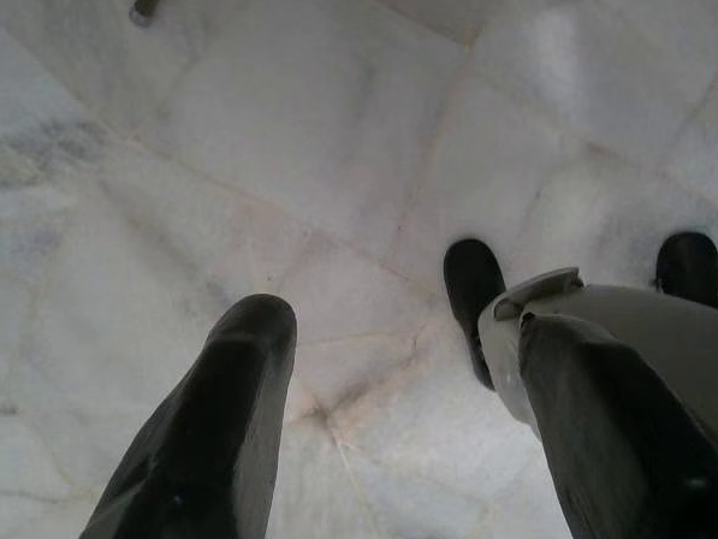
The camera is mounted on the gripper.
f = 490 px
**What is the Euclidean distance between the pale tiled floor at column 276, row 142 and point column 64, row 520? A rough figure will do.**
About 615 mm.

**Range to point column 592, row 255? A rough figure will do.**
About 607 mm.

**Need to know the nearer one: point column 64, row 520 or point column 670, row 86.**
Point column 670, row 86.

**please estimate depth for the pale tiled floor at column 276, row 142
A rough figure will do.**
About 626 mm.

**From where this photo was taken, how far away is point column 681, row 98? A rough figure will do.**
About 582 mm.

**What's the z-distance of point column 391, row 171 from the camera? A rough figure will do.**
About 618 mm.

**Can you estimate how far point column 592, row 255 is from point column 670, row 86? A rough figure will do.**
About 219 mm.

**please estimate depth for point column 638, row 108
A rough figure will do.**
About 587 mm.

